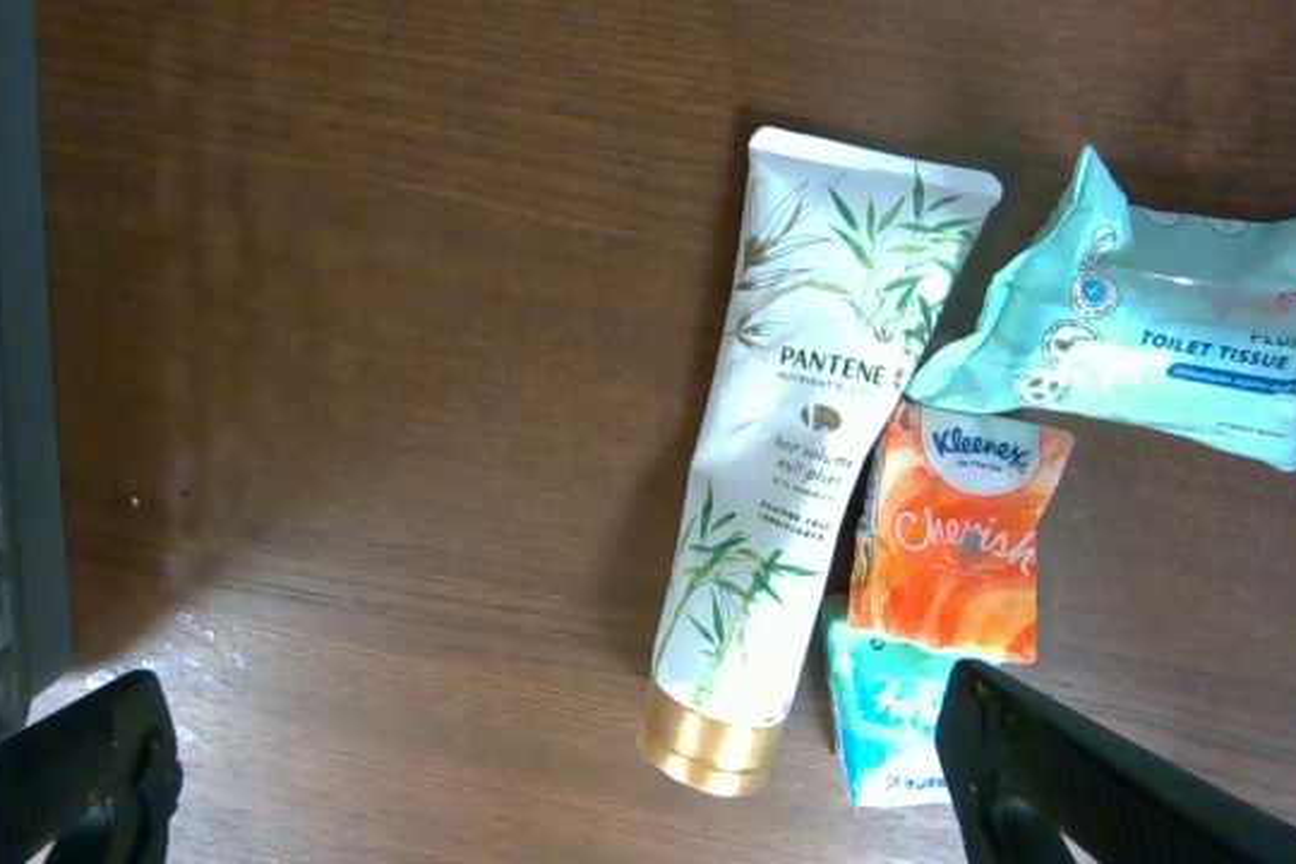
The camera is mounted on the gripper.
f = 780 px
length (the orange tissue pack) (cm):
7.2
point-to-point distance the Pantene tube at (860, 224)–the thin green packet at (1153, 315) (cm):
8.1
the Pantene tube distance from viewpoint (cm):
23.4
